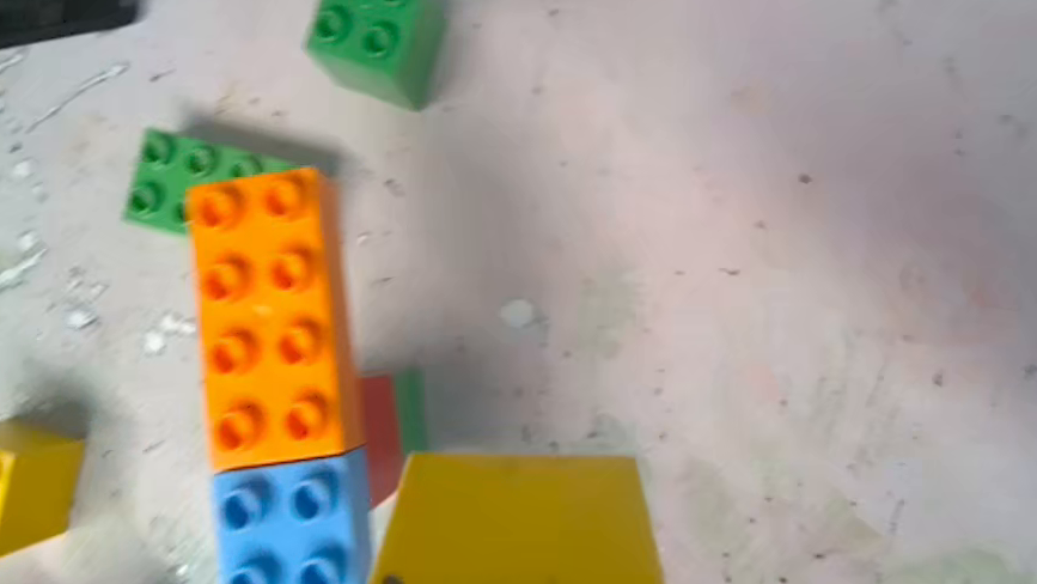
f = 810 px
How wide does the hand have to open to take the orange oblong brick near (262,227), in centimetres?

Roughly 3.5 cm.

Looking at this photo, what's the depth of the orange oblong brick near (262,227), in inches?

Somewhere near 7.6 in.

